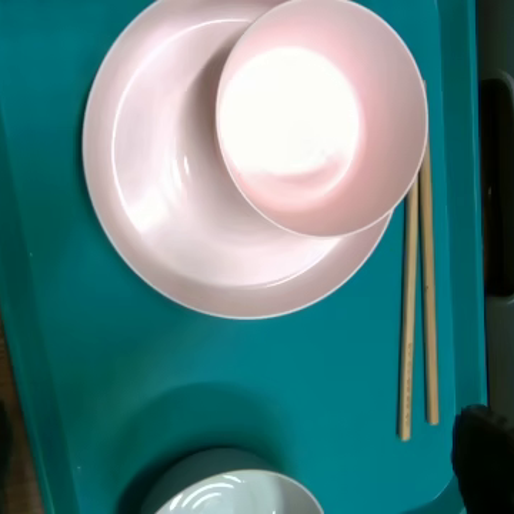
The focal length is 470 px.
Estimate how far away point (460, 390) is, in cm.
33.9
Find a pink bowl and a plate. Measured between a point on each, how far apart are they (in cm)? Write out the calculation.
Pink bowl: at (323, 92), depth ≈ 27.8 cm
Plate: at (243, 270), depth ≈ 27.8 cm
Gap in the image plane ≈ 11.7 cm
Depth gap = 27.8 − 27.8 = 0.0 cm
Distance = √(gap in the image plane² + depth gap²) = √(11.7² + 0.0²) = 11.7 cm
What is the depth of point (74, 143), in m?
0.25
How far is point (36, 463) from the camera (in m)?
0.25
